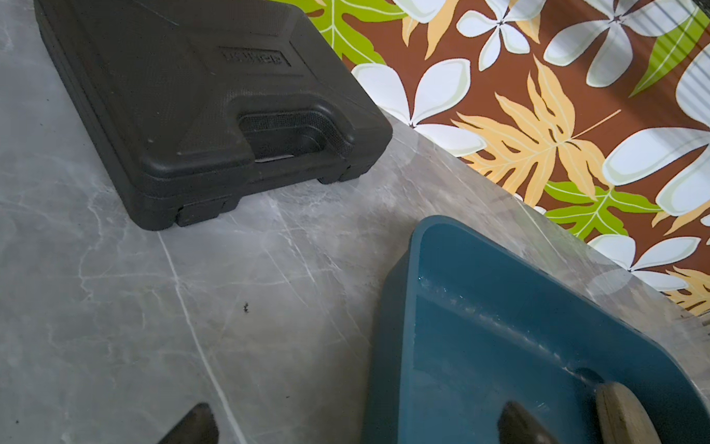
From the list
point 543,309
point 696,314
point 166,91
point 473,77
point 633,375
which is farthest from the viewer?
point 696,314

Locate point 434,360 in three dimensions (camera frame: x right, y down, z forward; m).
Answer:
(0.065, 0.106, 0.283)

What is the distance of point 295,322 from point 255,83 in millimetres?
171

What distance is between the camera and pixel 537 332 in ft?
1.15

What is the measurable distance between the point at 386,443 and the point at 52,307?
18.7 centimetres

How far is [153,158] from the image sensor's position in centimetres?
19.2

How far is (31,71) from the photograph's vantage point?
0.25 m

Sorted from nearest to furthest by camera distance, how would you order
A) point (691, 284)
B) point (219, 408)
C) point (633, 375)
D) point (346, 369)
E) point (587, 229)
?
1. point (219, 408)
2. point (346, 369)
3. point (633, 375)
4. point (587, 229)
5. point (691, 284)

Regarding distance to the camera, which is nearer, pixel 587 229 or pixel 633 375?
pixel 633 375

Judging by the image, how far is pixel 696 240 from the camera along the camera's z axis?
59.4 cm

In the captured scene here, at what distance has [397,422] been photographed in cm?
16.8

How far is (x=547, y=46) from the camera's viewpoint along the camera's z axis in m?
0.44

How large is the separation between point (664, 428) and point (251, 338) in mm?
418

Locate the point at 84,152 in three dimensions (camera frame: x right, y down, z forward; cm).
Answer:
(-18.6, -4.5, 24.1)

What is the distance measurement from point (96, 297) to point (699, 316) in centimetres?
100.5

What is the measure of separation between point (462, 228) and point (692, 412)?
296mm

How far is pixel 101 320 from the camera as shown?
192mm

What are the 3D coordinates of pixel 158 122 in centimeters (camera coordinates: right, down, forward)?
(-11.4, -5.4, 20.3)

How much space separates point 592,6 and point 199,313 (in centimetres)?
50.6

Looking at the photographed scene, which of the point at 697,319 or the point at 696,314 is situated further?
the point at 696,314

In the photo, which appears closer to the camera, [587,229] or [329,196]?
[329,196]

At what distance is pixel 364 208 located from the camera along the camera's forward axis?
1.169 ft

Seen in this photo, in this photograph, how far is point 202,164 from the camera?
0.21m
